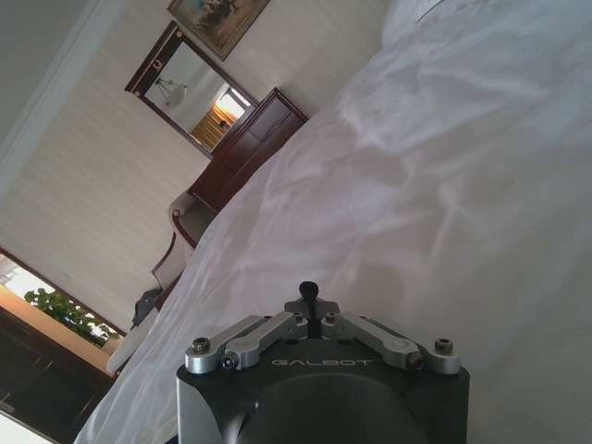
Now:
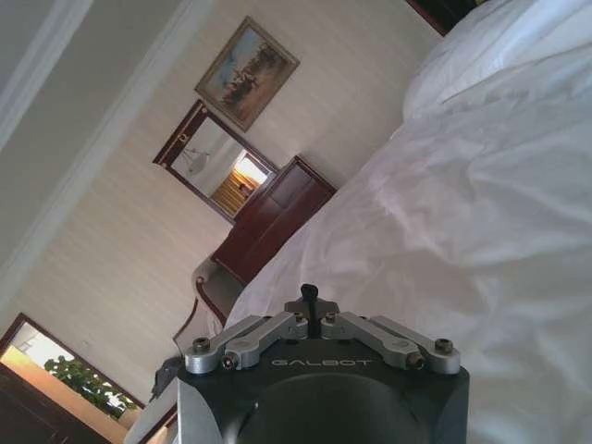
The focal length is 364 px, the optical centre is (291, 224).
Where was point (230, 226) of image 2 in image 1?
[208, 160]
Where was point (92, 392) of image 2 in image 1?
[74, 323]
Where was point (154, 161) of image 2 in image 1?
[126, 89]
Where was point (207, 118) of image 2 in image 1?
[182, 43]
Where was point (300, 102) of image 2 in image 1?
[281, 29]
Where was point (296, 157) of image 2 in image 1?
[275, 89]
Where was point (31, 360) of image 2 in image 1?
[12, 292]
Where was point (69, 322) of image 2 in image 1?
[46, 254]
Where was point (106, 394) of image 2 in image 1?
[89, 325]
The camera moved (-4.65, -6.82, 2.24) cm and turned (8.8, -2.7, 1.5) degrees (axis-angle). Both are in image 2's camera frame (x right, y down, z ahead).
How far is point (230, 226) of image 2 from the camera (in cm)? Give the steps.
In image 1: (208, 160)
Lens distortion: small
Without the rotation = (208, 160) rotated by (-8.8, 2.7, -1.5) degrees = (226, 219)
Shift in y = 219 - 226 = -7 px, too small to triangulate
Depth by eye ~ 356.7 cm
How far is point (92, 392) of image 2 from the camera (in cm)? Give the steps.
In image 1: (74, 323)
Lens distortion: small
Without the rotation = (74, 323) rotated by (-8.8, 2.7, -1.5) degrees = (89, 388)
Shift in y = 388 - 392 = -4 px, too small to triangulate
Depth by eye ~ 485.9 cm
